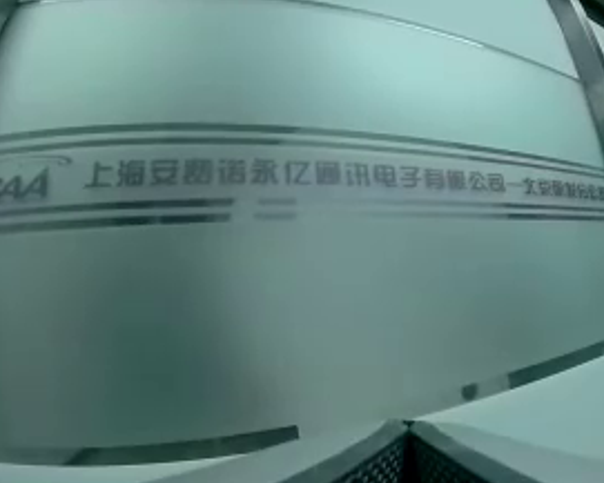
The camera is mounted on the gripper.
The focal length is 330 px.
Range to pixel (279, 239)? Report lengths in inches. Around 26.7 inches.
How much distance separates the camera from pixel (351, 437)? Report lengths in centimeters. Around 9.3 centimeters.
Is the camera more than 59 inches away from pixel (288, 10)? Nope.
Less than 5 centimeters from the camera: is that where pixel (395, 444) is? Nope.
